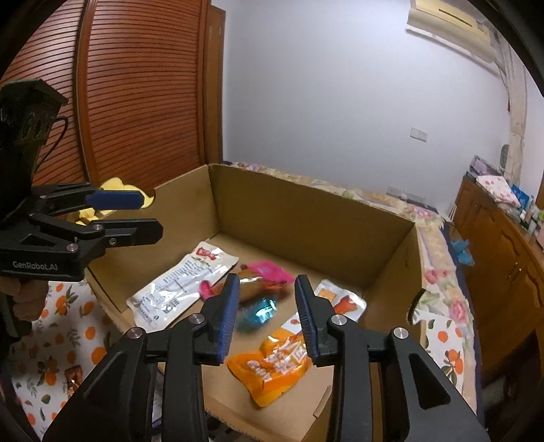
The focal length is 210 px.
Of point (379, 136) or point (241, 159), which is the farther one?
point (241, 159)

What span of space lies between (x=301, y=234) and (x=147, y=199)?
1.992 feet

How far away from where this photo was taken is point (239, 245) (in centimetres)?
33.6

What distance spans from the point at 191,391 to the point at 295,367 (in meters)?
0.160

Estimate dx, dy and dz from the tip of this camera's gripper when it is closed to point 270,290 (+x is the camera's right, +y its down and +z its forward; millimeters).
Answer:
(4, 42, 114)

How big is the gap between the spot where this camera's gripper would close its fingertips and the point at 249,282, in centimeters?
11.1

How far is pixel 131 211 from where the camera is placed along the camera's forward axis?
0.689ft

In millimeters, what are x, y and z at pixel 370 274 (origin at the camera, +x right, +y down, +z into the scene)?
(138, 65, 250)

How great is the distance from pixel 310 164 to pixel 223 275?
183.6 centimetres

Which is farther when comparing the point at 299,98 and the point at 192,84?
the point at 299,98

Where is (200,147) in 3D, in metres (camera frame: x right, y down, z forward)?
(-0.392, -0.461, 1.128)

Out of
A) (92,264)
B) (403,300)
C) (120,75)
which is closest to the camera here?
(403,300)

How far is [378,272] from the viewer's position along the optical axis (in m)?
0.242

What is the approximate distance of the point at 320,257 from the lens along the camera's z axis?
0.915 ft

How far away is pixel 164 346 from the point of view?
2.39 inches

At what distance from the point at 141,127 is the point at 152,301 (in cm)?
83.6

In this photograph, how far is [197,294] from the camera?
242 mm

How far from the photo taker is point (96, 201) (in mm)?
141

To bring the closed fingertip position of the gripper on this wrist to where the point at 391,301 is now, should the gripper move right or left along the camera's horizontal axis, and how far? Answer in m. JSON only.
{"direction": "right", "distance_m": 0.116}

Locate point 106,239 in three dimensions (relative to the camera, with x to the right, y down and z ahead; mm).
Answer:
(-94, 8, 97)

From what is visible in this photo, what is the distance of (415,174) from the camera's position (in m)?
1.511

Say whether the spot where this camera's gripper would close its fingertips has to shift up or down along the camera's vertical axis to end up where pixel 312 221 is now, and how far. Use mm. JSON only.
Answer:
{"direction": "up", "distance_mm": 41}

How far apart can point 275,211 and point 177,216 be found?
0.448ft

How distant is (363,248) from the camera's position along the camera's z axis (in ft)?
0.785

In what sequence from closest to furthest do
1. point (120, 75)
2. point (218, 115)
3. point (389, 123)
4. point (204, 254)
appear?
point (204, 254) → point (120, 75) → point (389, 123) → point (218, 115)

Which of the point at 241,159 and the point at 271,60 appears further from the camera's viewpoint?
the point at 241,159

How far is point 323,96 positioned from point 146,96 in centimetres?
143.3
